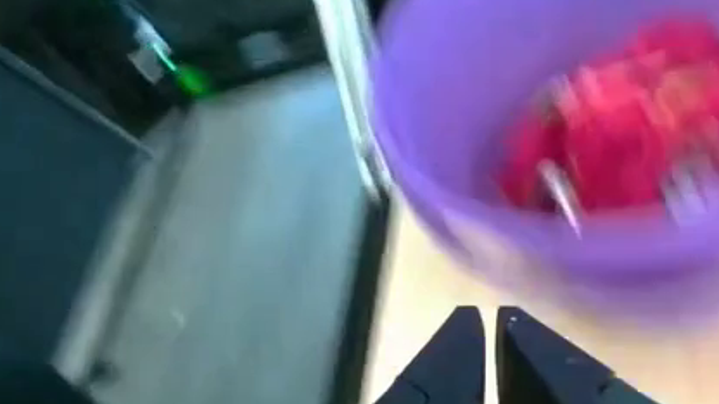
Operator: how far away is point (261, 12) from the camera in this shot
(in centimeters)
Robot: about 43.0 centimeters
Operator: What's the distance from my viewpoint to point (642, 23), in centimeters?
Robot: about 19.2 centimeters
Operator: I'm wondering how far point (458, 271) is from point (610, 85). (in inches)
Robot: about 4.7 inches
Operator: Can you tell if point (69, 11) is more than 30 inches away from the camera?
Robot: no
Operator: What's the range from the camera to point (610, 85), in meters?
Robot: about 0.178 meters
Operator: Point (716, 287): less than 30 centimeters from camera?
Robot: yes
